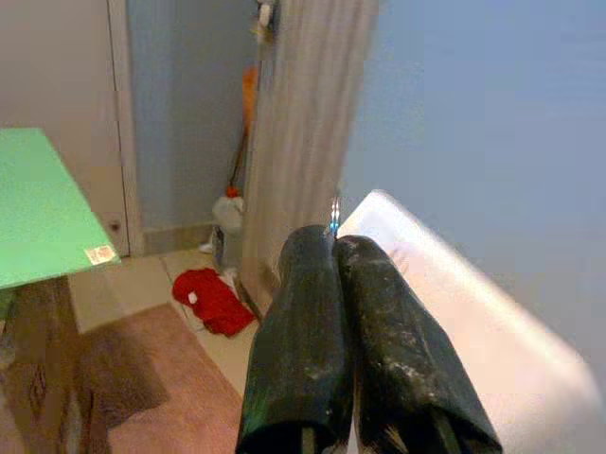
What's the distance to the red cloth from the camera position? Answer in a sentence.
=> I'd estimate 1069 mm.
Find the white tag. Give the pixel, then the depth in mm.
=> <99, 254>, 414 mm
